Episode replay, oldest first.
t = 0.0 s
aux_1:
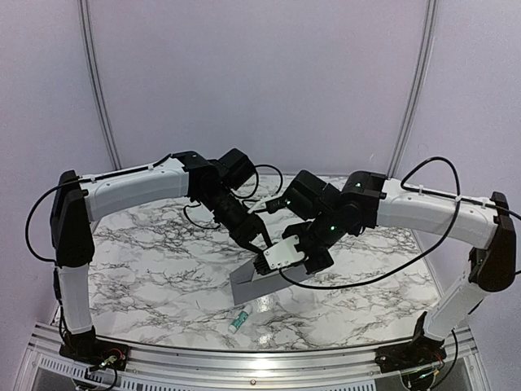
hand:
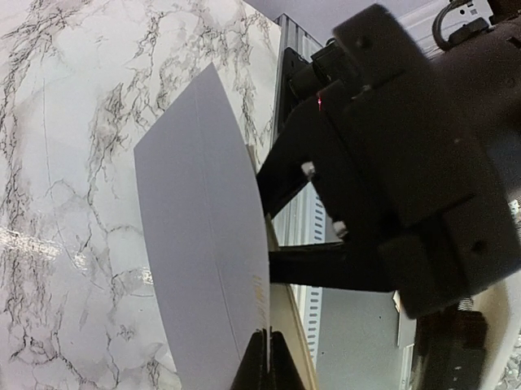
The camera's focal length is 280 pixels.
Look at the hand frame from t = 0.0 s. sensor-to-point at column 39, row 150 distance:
18.7 centimeters.
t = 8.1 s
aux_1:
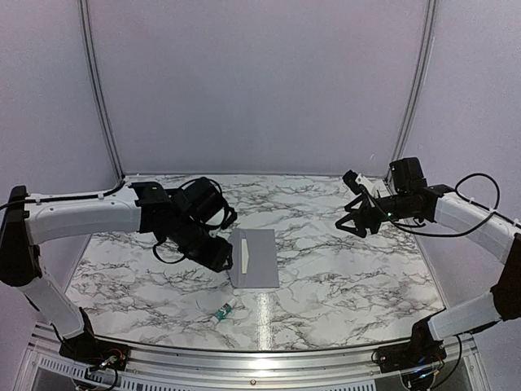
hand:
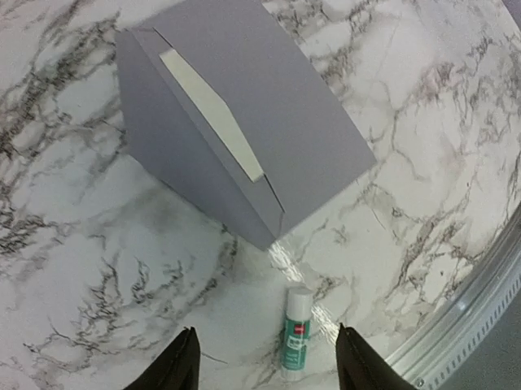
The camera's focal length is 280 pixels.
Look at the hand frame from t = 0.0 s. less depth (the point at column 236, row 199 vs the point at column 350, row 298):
The point at column 236, row 199.
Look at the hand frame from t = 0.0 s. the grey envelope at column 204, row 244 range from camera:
12.7 centimeters.
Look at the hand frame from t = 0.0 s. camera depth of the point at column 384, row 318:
51.8 centimeters.
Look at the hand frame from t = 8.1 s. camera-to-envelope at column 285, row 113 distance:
21.1 centimeters.
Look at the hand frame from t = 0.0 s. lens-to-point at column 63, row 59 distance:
20.7 centimeters.
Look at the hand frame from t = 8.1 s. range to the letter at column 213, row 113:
20.1 centimeters.
